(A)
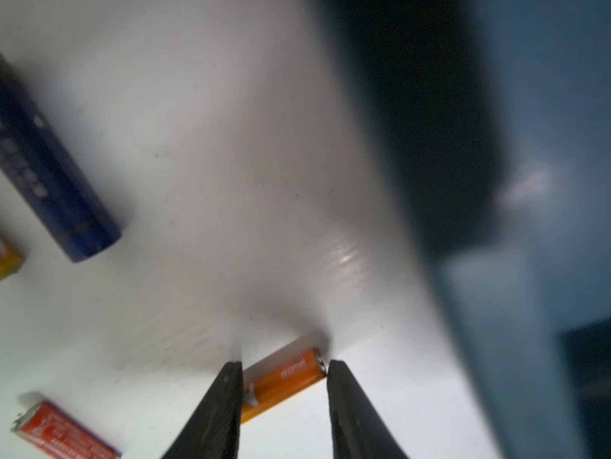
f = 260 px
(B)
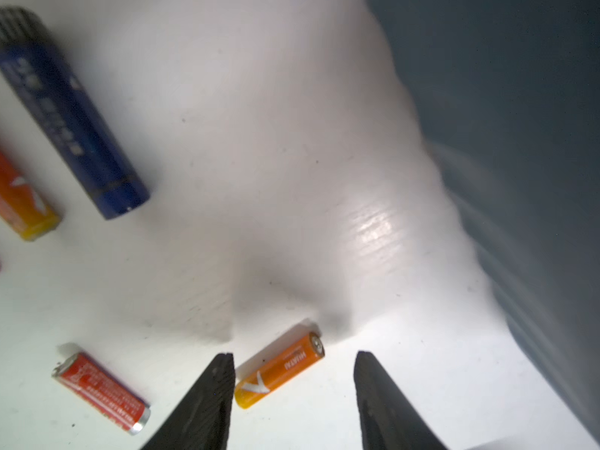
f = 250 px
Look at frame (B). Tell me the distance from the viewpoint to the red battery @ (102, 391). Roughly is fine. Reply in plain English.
Approximately 10 centimeters.

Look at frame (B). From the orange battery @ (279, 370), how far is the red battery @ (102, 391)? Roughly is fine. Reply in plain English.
I'd say 7 centimeters.

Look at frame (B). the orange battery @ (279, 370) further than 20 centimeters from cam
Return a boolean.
False

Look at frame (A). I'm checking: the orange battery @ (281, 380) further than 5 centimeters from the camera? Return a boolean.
True

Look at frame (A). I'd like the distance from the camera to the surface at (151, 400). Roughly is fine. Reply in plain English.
Looks like 10 centimeters.

